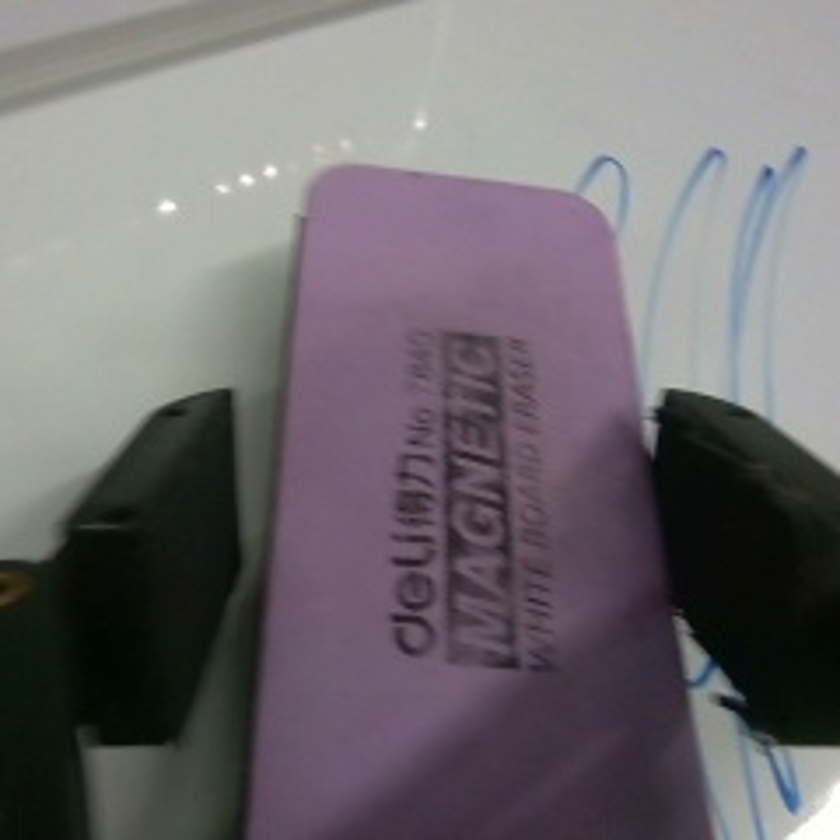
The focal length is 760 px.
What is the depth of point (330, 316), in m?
0.096
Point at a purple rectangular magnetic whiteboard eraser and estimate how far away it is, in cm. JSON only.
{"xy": [474, 708], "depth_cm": 7.6}
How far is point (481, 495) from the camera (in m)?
0.087
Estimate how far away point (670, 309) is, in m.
0.157
